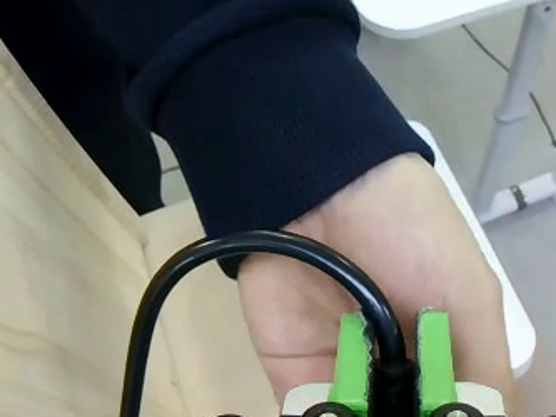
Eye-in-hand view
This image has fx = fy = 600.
Between the spot at pixel [264, 154] and the spot at pixel [535, 207], the one closer to the camera is the spot at pixel [264, 154].
The spot at pixel [246, 165] lies at roughly 203 millimetres from the camera.
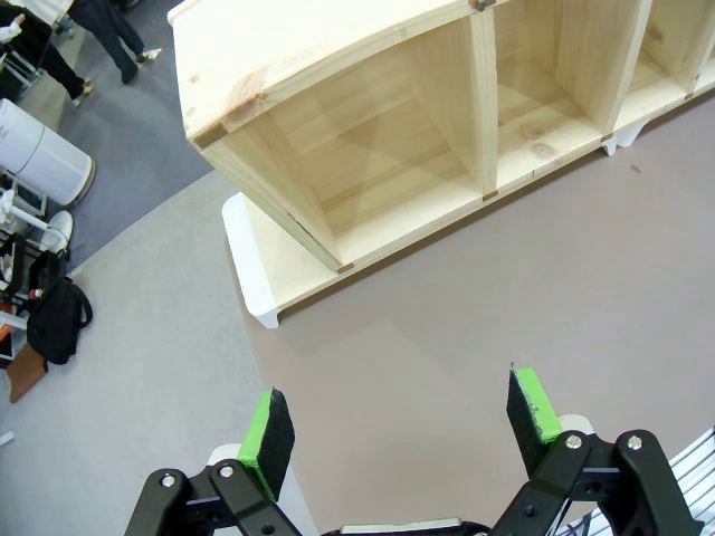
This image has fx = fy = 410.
Between the spot at pixel [572, 388] and the spot at pixel [178, 346], the one closer to the camera is the spot at pixel [572, 388].
The spot at pixel [112, 238] lies at roughly 1867 millimetres from the camera.
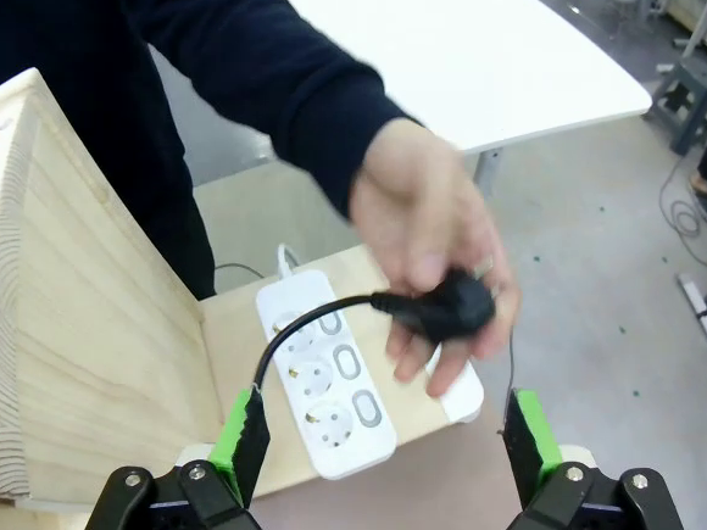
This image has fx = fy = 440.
Between the spot at pixel [691, 333] and the spot at pixel [194, 161], the one closer to the camera is the spot at pixel [691, 333].
The spot at pixel [376, 495] lies at roughly 378 millimetres from the camera.
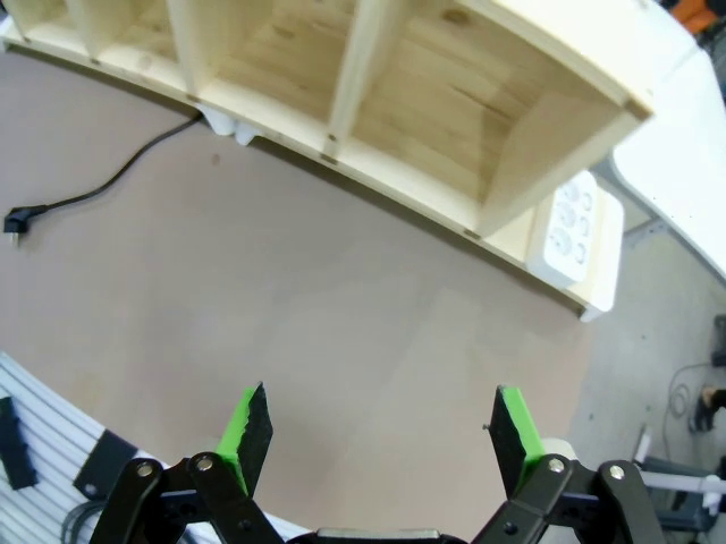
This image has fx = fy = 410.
Between the spot at pixel [571, 39] and the spot at pixel [636, 291], the one closer to the camera is the spot at pixel [571, 39].
The spot at pixel [641, 82] lies at roughly 220 millimetres from the camera.
